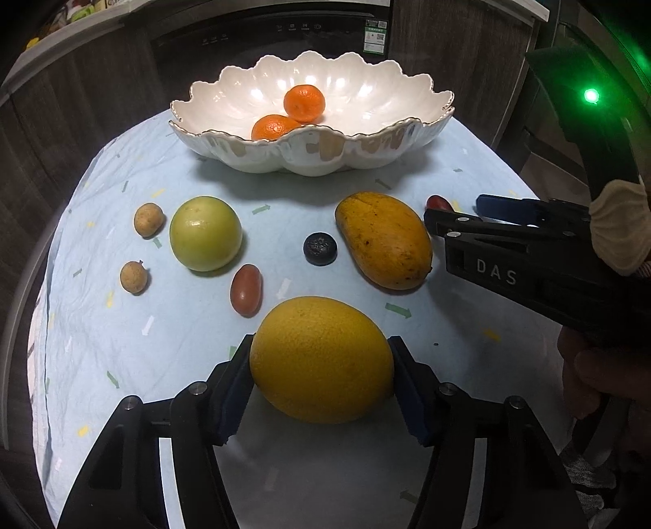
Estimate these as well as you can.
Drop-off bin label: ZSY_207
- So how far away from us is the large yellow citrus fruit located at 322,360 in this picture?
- 7.9 centimeters
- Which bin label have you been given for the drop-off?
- The drop-off bin label is ZSY_207.
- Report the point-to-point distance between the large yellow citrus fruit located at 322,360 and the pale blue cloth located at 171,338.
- 10.4 centimeters
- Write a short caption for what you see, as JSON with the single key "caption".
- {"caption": "A gripper closing around a round yellow fruit on a cloth-covered table, with other fruit and a scalloped bowl nearby"}
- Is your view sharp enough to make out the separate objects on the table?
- Yes, the objects on the table are clear enough to tell apart.
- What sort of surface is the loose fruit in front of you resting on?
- It is resting on a table covered with a pale blue cloth dotted with small coloured marks.
